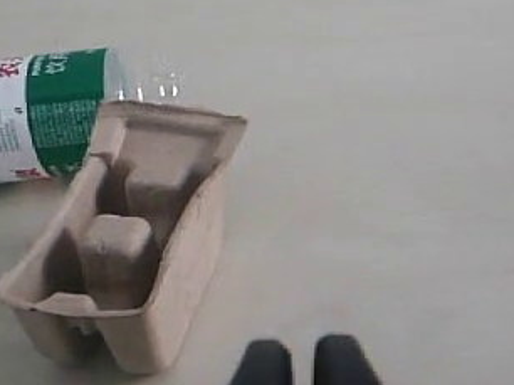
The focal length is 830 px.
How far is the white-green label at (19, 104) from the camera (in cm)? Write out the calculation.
Actual span ≈ 6.0 cm
Edges: (14, 58), (27, 178)
Span in the image = sqrt((27 - 14)^2 + (178 - 58)^2) = 121 px
Depth = focal length * actual span / span in the image = 830 * 6.0 / 121 = 41.2 cm
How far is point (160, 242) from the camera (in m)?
0.347
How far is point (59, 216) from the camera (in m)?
0.343
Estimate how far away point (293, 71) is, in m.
0.504
